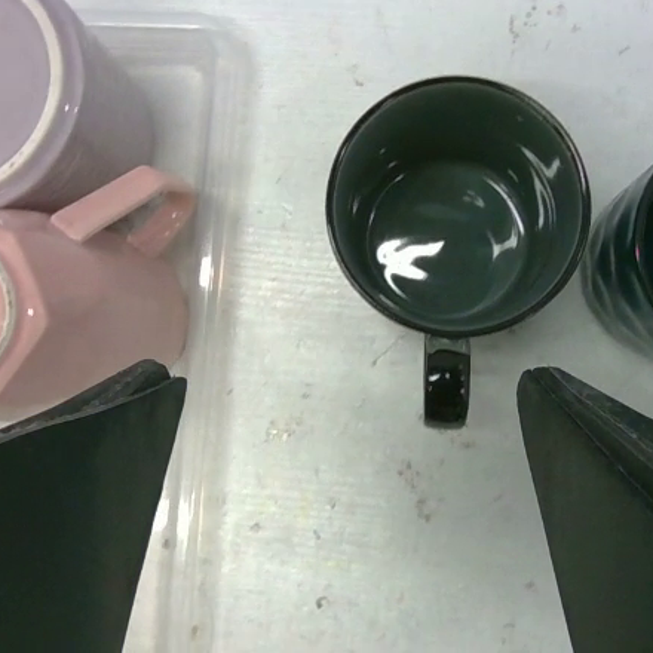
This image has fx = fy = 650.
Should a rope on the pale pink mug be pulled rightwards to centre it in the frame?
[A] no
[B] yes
[B] yes
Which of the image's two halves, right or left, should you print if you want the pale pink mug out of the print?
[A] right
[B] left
[A] right
